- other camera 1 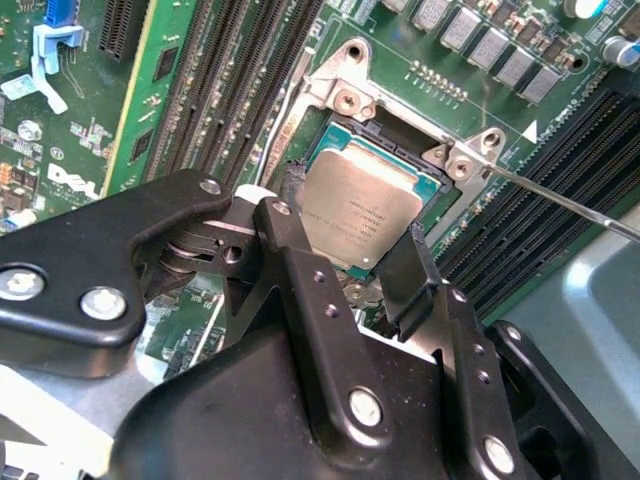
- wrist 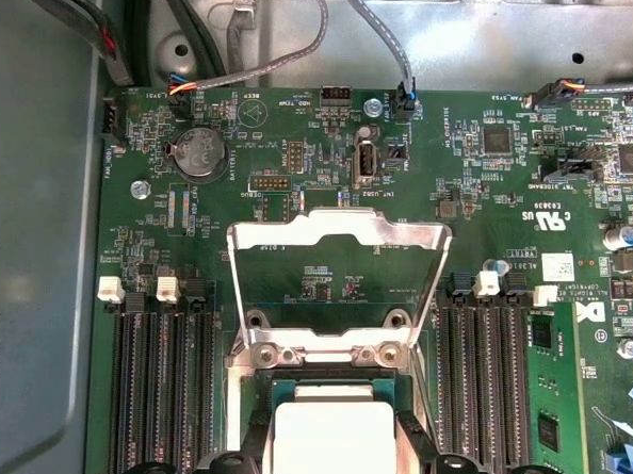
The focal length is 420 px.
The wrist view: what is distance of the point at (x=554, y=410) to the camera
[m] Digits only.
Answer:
0.143
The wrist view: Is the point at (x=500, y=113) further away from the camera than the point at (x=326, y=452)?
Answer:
yes
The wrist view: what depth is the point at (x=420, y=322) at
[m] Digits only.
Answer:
0.162
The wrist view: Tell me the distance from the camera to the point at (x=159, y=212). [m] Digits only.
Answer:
0.167
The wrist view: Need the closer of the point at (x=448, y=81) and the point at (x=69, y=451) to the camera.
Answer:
point at (x=69, y=451)
